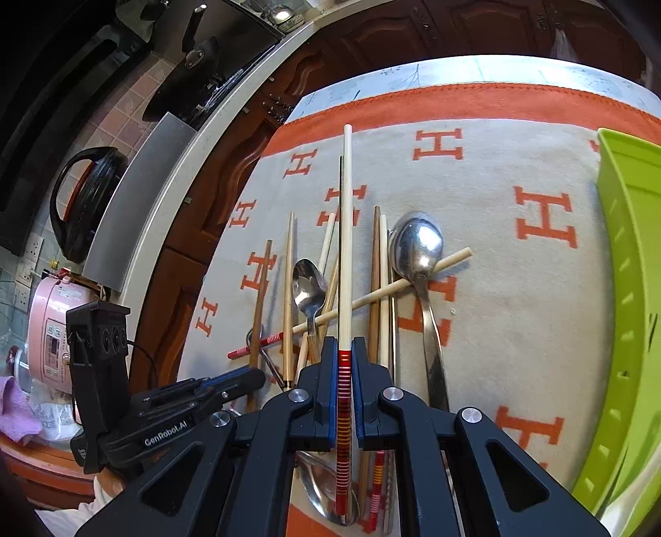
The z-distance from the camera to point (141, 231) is 348 mm.
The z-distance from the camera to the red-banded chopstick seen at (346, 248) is 127 mm.
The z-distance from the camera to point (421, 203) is 182 mm.
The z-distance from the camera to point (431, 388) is 134 mm.
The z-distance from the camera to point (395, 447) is 66 mm.
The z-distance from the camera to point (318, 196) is 247 mm.
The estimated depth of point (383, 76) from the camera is 286 mm.
